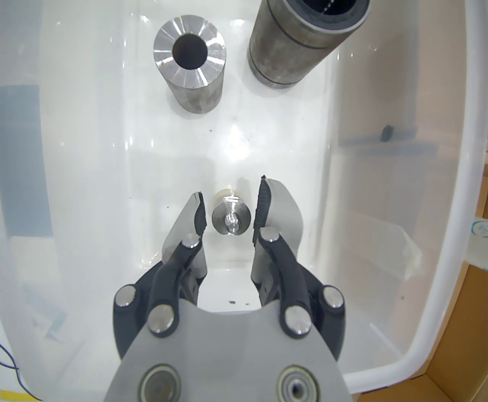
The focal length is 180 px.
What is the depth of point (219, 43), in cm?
9.2
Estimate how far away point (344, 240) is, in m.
0.149
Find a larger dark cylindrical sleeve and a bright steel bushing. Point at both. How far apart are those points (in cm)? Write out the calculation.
Larger dark cylindrical sleeve: at (301, 41), depth ≈ 8.6 cm
Bright steel bushing: at (190, 71), depth ≈ 9.4 cm
Difference across the image ≈ 5.8 cm
Depth difference = 9.4 - 8.6 = 0.8 cm
Straight-line distance = √(difference across the image² + depth difference²) = √(5.8² + 0.8²) = 5.9 cm
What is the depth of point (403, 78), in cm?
9.5
